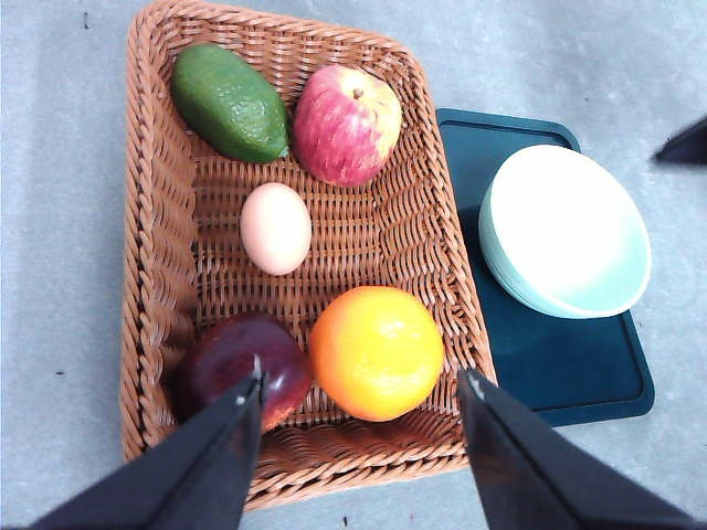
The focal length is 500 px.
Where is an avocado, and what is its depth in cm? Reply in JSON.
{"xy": [229, 102], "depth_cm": 30.6}
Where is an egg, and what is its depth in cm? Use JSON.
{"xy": [274, 229], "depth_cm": 29.9}
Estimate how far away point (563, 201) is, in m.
0.426
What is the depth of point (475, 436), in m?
0.110
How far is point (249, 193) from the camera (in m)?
0.345
